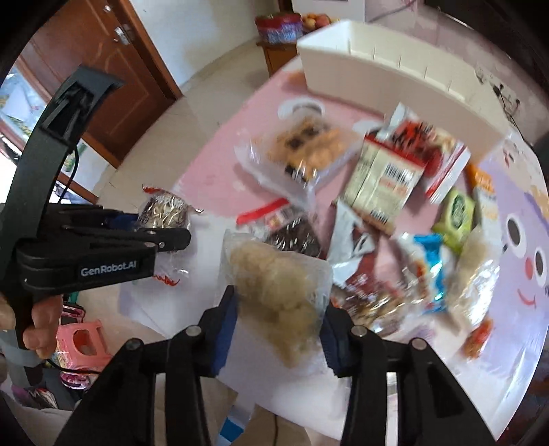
From the camera's viewpoint, is the surface at [149, 142] closer in than the surface at [444, 220]? Return a boolean.
False
From the camera's viewpoint, is the surface at [203, 139] closer in than the surface at [434, 181]? Return a boolean.
False
From the camera's viewpoint, is the surface at [400, 154] closer in than the surface at [172, 240]? Return a boolean.
False
Check whether the distance from the camera to the surface at [182, 237] exceeds 0.1 meters. Return a boolean.
True
